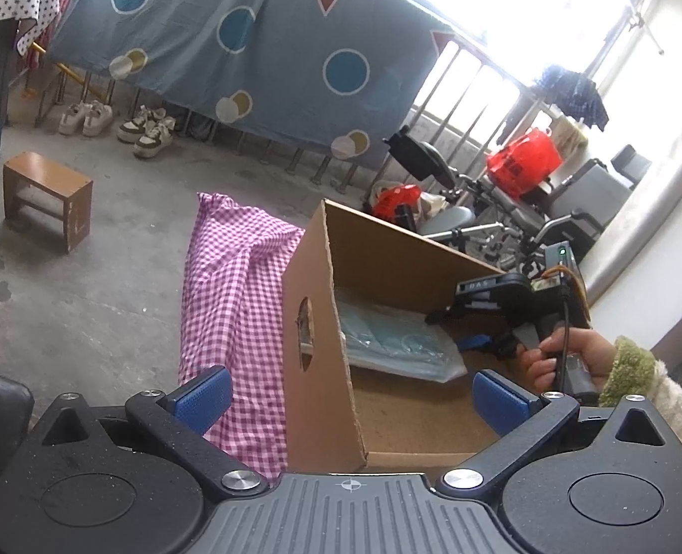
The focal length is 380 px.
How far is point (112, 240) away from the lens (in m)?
0.91

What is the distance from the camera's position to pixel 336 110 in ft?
5.00

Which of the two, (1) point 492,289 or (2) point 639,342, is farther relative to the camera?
(2) point 639,342

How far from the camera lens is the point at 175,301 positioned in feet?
2.90

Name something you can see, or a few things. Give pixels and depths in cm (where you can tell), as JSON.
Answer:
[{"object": "small brown wooden stool", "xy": [48, 198], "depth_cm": 77.3}, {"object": "bare grey concrete floor", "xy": [101, 303], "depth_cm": 75.9}, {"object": "curved white wall", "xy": [677, 163]}, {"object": "metal railing", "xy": [456, 83], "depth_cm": 154.1}, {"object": "large blue-grey sheet", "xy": [251, 43], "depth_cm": 127.0}]

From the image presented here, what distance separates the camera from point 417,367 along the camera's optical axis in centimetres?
38.7

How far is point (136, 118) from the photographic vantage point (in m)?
1.30

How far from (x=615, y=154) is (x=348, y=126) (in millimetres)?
1329

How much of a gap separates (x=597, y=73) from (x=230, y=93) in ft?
6.62

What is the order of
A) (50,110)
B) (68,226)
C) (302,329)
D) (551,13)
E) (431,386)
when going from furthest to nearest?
(551,13) > (50,110) > (68,226) > (431,386) > (302,329)

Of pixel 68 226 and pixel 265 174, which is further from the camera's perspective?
pixel 265 174

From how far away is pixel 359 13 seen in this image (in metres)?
1.25

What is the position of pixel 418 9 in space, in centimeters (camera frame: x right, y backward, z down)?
(31.4, -125.5, -111.7)

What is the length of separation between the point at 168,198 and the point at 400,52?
109.9 centimetres

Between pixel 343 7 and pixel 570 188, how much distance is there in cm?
129.0

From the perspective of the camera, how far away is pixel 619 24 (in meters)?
1.36

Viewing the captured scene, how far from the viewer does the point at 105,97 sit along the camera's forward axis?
1.32 metres

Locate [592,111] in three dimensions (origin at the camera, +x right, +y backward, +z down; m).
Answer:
(0.999, -1.155, -0.671)
